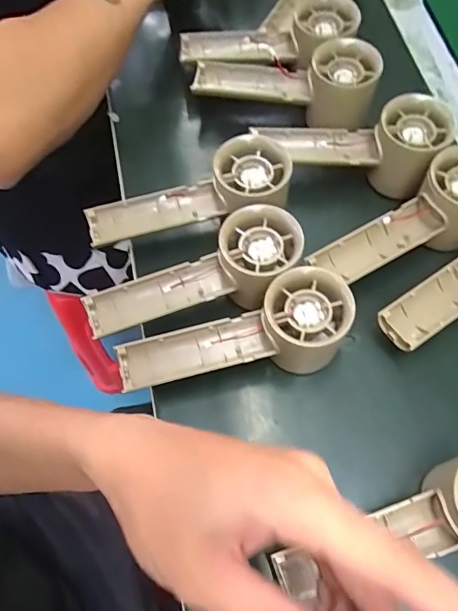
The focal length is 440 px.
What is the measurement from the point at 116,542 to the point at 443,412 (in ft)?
1.052

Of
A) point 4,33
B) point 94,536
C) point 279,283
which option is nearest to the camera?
point 279,283

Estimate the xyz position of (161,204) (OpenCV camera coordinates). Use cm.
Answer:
(-5.1, -7.4, 35.6)

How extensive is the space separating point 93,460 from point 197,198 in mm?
230

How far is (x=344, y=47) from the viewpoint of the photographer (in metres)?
0.393

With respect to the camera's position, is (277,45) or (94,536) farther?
(277,45)

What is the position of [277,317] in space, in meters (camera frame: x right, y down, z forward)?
(0.032, 0.011, 0.282)

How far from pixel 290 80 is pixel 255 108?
0.123 ft

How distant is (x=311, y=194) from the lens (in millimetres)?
439

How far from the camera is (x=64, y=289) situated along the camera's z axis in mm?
690

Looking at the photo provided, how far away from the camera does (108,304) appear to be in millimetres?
320

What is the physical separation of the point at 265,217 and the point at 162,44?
0.940ft

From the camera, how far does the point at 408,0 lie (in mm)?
508

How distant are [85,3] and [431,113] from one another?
28.0 centimetres

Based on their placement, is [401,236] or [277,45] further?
[277,45]

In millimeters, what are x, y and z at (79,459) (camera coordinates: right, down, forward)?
(-65, 69, 186)

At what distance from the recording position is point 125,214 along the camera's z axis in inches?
14.15

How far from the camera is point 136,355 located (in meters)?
0.297

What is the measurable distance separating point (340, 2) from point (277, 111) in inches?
4.19

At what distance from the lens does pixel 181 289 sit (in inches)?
12.73

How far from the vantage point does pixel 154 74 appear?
1.572 feet

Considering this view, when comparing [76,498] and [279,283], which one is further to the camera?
[76,498]

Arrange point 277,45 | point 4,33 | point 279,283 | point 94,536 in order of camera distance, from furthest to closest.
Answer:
1. point 277,45
2. point 94,536
3. point 4,33
4. point 279,283
